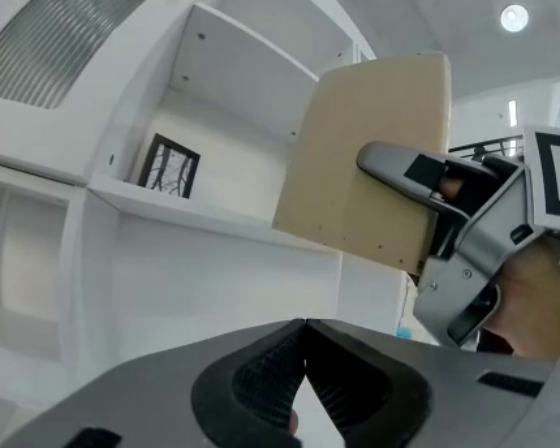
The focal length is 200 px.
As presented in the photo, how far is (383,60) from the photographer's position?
0.519 ft

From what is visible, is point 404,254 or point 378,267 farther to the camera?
point 378,267

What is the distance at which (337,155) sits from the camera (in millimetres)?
181

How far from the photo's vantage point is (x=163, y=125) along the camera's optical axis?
0.404 metres

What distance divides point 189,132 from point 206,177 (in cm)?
12.1

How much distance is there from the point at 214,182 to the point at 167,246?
0.603ft

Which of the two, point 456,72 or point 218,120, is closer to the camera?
point 218,120

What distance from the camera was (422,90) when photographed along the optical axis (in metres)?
0.130

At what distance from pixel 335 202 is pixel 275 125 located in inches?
17.20

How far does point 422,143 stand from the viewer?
0.127 meters

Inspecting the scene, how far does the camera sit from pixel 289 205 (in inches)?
8.45

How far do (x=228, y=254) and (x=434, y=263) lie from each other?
441 millimetres

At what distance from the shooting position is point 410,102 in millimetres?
136

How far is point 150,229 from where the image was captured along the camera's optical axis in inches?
15.26

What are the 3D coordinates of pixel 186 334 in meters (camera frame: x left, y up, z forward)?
(0.219, -0.252, 0.405)

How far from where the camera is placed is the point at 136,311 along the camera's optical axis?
1.167 ft

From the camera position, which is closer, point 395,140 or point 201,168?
point 395,140

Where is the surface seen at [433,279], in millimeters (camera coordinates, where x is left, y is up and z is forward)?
(-96, -36, 100)

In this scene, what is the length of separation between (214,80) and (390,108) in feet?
1.330

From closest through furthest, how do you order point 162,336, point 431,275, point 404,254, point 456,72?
point 431,275
point 404,254
point 162,336
point 456,72

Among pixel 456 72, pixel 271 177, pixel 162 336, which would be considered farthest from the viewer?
pixel 456 72

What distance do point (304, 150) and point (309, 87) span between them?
0.259 meters

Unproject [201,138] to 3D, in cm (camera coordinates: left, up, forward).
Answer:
(19.8, 20.9, 45.4)
